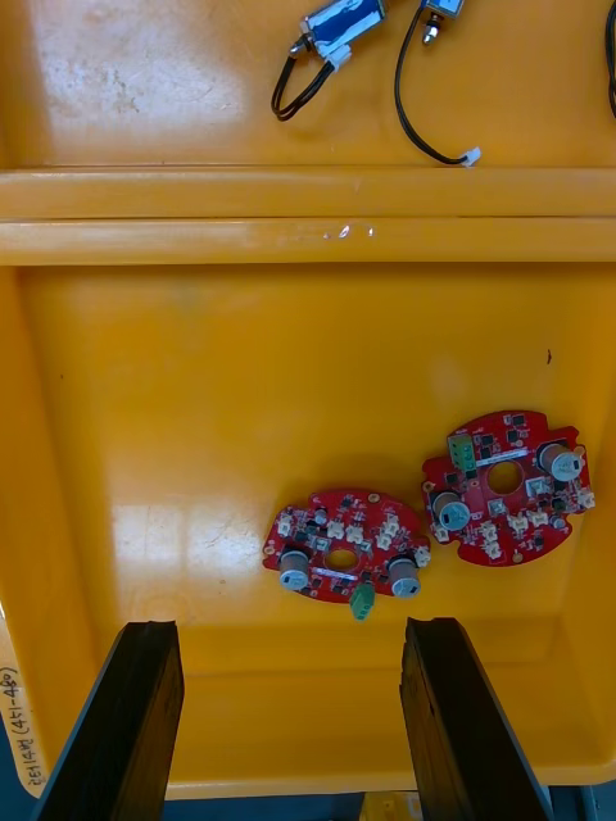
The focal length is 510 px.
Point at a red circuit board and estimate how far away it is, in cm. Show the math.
Position in the image: (535, 511)
Edges: (426, 503), (588, 474)
Apparent size = sqrt((588 - 426)**2 + (503 - 474)**2) = 165 px
Physical size ~ 9.1 cm
Depth = focal length * physical size / apparent size = 510 * 9.1 / 165 = 28.1 cm
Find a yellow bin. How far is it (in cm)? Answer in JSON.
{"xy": [185, 314], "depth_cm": 24.5}
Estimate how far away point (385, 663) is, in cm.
33.2
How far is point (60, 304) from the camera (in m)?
0.242
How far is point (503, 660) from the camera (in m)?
0.336
